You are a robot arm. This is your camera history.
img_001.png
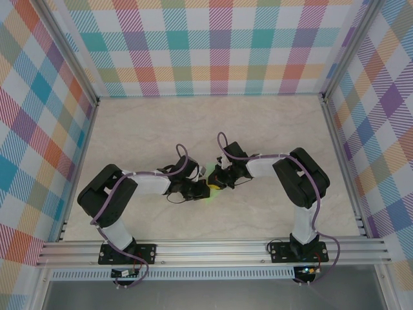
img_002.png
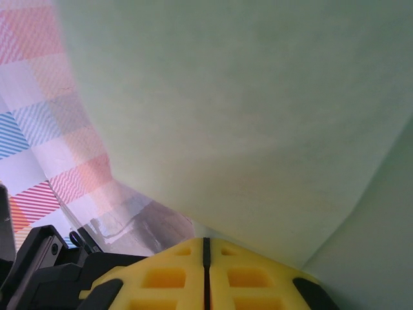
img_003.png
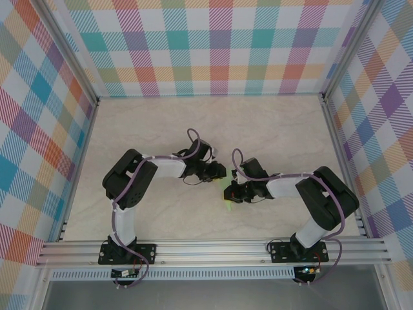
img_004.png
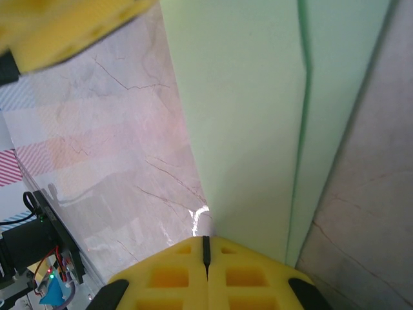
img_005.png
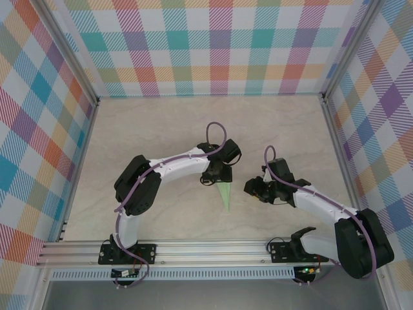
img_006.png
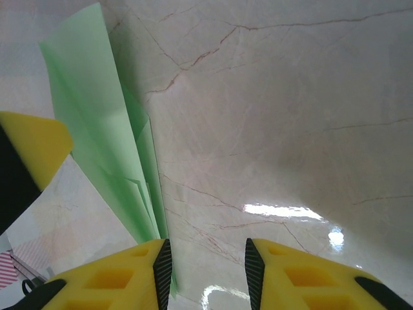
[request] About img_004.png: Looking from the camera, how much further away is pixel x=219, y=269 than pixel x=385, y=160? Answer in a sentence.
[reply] Pixel x=219, y=269 is farther by 0.021 m.
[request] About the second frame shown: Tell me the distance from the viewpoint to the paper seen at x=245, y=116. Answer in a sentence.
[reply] The camera is 0.057 m from the paper seen at x=245, y=116.
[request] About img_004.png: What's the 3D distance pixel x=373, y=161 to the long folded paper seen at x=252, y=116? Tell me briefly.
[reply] Looks like 0.028 m.
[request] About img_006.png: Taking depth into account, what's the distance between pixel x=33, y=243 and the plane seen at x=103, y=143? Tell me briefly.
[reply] About 0.393 m, straight-line.
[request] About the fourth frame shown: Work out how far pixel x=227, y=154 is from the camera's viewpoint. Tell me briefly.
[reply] Around 0.074 m.
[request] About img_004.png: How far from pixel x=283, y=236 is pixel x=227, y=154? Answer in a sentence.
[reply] They're about 0.027 m apart.
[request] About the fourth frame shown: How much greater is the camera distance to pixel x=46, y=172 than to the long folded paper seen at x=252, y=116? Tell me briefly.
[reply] Roughly 0.267 m farther from the camera.
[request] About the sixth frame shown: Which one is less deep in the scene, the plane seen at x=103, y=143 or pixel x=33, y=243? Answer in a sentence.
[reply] It looks like the plane seen at x=103, y=143 is nearer.
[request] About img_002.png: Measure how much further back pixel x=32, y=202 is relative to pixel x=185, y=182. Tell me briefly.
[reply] by 0.506 m
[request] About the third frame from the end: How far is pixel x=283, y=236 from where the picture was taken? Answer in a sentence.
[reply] Its depth is about 0.068 m.
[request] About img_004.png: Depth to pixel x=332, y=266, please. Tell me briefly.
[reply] 0.061 m, roughly.
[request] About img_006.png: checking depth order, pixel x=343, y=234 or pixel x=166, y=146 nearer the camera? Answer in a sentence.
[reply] The nearer one is pixel x=343, y=234.
